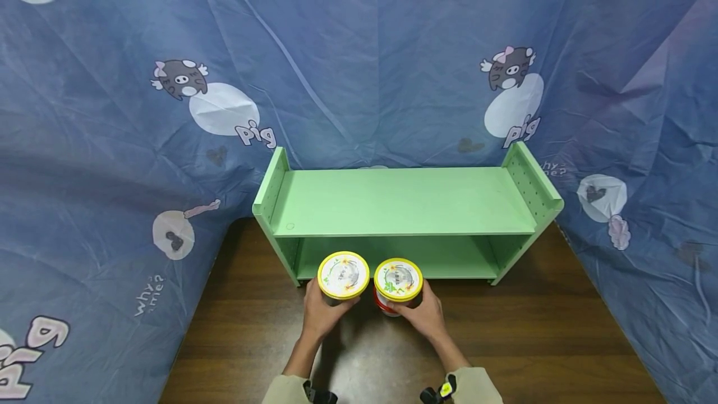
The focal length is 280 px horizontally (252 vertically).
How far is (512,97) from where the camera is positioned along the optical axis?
521mm

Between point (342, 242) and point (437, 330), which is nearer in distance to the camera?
point (437, 330)

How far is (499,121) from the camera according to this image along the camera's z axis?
56.5 cm

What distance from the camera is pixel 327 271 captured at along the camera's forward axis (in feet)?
1.735

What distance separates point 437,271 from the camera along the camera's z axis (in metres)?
0.696

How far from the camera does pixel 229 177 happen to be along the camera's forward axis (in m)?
0.708

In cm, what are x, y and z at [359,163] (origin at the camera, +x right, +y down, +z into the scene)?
(-0.5, -10.3, 66.3)

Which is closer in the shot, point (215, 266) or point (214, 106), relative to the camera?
point (214, 106)

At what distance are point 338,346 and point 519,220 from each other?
488 millimetres

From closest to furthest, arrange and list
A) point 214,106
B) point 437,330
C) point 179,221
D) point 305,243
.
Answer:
point 437,330, point 214,106, point 179,221, point 305,243

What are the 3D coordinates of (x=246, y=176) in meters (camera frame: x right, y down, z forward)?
(-0.313, -0.080, 0.764)

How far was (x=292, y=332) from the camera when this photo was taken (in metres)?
0.657

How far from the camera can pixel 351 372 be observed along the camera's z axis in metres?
0.599

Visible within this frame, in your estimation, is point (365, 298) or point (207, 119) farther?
point (365, 298)

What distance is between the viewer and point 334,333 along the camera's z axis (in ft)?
2.144

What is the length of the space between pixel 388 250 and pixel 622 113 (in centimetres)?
58.2

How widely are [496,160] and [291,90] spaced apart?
0.487 metres

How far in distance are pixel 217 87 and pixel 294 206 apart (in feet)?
1.000

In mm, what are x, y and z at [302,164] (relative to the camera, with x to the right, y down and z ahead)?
(-142, -101, 670)

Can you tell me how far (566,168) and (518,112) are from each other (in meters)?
0.287

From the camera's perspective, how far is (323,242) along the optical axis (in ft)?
2.489

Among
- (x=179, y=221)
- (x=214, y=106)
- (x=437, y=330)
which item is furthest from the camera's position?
(x=179, y=221)

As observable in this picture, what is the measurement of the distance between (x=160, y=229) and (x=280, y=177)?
271 mm
